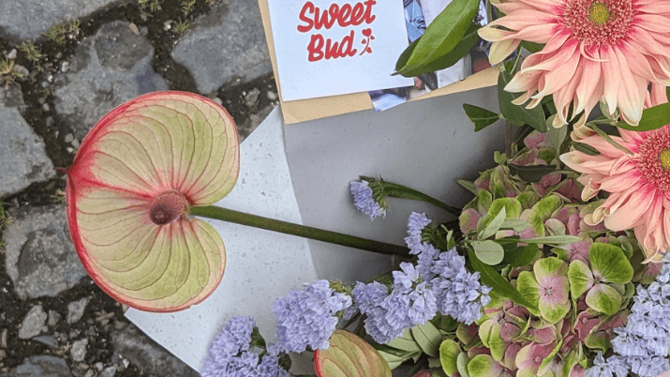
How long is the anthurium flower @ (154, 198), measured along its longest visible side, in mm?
Best guess, 115 mm.
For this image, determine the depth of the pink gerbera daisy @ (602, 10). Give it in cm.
The camera is 66.8 cm from the pink gerbera daisy @ (602, 10).
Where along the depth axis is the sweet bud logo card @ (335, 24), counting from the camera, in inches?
Depth: 30.5 in.
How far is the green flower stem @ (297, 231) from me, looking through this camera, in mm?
Maybe 731 mm.
